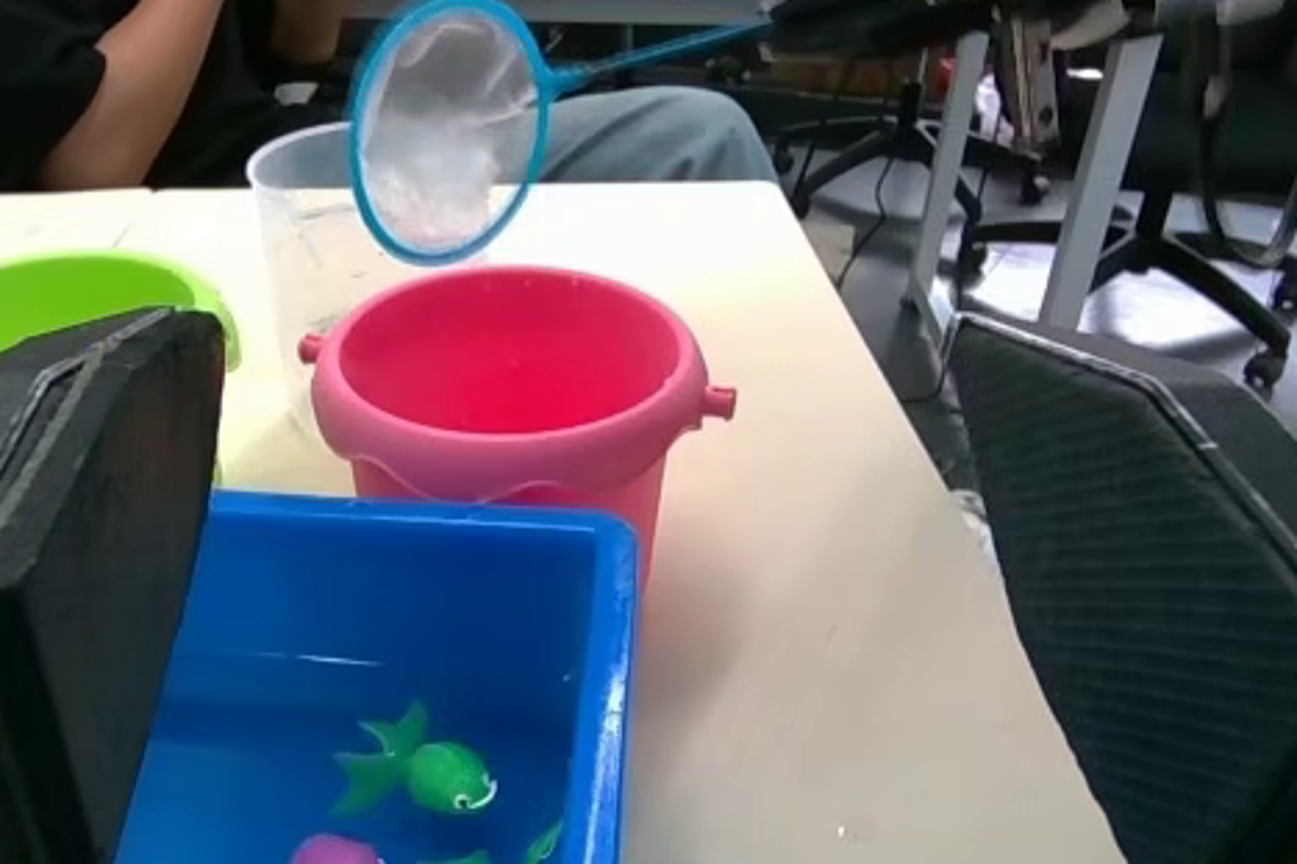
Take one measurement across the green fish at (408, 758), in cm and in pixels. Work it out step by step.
Physical size ≈ 3.6 cm
Edges: (337, 757), (479, 760)
Apparent size = √((479 − 337)² + (760 − 757)²) = 142 px
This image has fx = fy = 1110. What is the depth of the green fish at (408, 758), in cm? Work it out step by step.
Distance = focal length × physical size ÷ apparent size = 1110 × 3.6 ÷ 142 = 28.1 cm
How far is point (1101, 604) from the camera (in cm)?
7.6
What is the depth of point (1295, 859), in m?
0.062
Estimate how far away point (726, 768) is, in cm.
29.1
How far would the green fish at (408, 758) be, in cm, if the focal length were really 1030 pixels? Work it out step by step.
Distance = focal length × physical size ÷ apparent size = 1030 × 3.6 ÷ 142 = 26.1 cm
